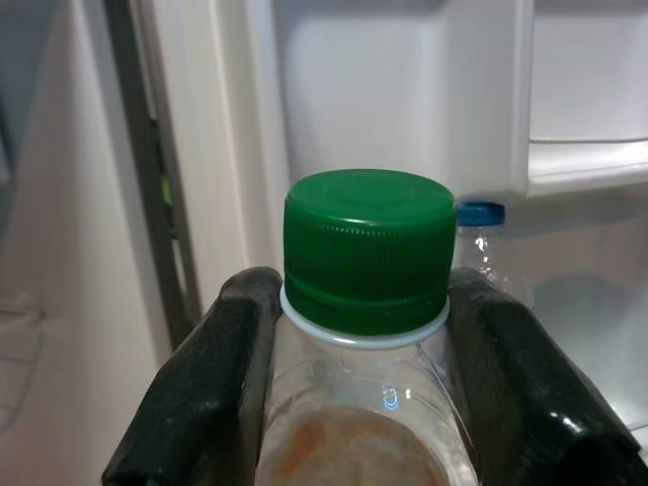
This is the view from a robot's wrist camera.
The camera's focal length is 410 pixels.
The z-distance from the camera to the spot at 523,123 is 7.6 in.
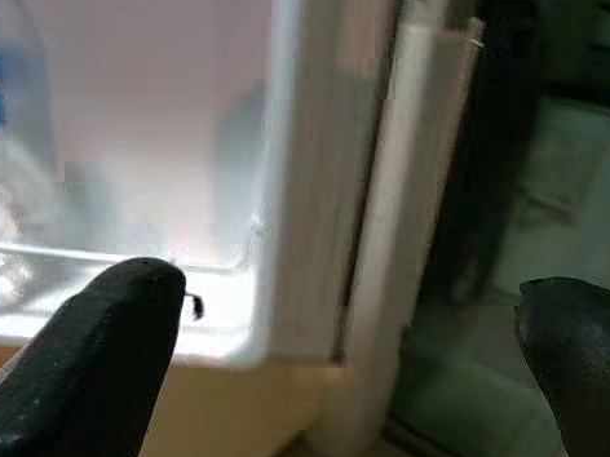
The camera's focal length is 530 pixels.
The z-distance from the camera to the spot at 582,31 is 33.8 in.
